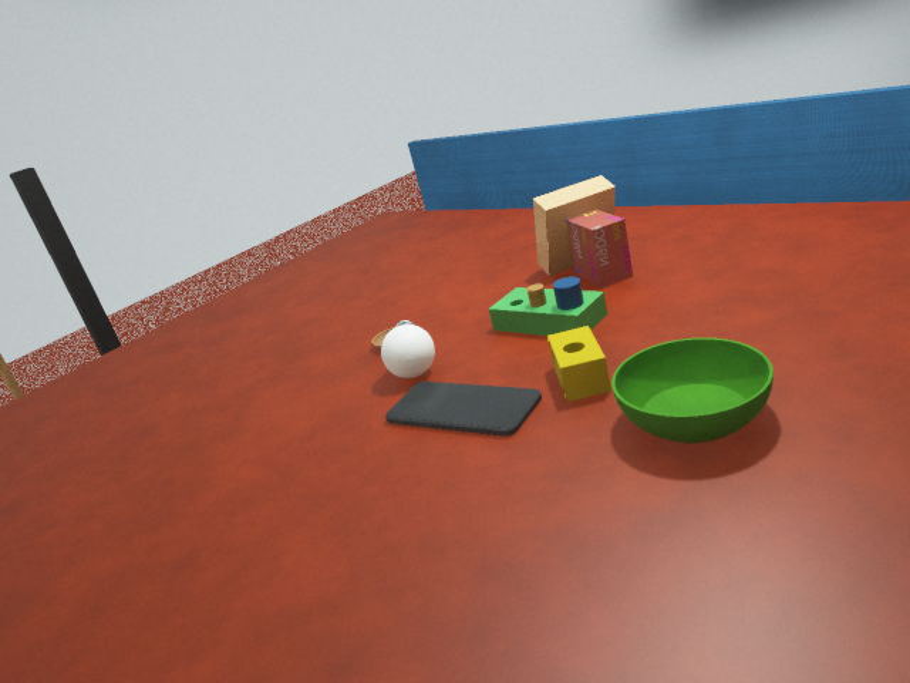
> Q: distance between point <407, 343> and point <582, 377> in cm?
19.3
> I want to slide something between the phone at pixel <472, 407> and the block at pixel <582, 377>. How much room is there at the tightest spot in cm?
2.1
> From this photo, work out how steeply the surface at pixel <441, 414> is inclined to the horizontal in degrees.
1
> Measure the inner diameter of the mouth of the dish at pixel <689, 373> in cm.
11.7
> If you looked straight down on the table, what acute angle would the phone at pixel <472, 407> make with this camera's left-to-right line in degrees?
30
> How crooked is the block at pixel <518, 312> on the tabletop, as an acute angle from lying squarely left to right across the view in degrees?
38
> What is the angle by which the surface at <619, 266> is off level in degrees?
90
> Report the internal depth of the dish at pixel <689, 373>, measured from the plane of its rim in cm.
3.5
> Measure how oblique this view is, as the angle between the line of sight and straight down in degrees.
66
